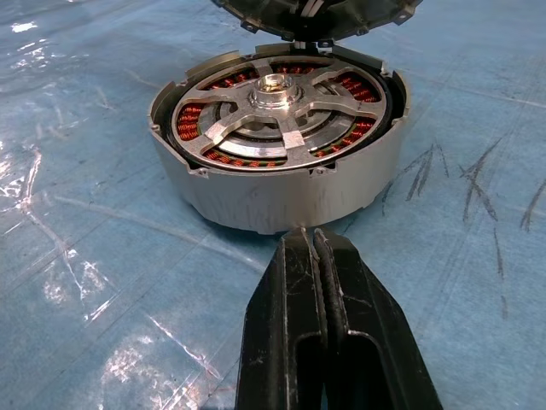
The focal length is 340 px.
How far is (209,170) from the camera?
0.100 meters

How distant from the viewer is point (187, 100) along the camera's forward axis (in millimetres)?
135

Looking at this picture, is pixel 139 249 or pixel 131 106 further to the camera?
pixel 131 106

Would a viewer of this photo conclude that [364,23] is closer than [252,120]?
No

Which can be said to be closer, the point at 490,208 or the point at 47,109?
the point at 490,208

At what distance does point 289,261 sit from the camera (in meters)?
0.080

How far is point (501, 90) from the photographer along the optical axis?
17.4 centimetres

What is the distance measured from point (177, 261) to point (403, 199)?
0.283ft

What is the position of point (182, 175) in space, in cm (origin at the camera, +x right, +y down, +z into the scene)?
(-2.7, -1.0, 10.7)

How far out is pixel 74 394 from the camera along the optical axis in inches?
3.63

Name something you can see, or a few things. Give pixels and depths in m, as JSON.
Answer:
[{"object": "motor housing", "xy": [277, 163], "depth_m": 0.106}, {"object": "spoked rotor", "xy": [281, 102], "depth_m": 0.122}]

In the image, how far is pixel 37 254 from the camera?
131 mm

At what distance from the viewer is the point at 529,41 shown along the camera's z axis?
0.677 ft

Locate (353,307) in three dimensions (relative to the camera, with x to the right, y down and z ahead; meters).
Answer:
(0.016, 0.019, 0.064)

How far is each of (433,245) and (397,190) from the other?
28 mm

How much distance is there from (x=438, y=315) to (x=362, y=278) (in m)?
0.041

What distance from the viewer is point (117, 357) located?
9.8 cm

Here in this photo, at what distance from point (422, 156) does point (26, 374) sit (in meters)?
0.159
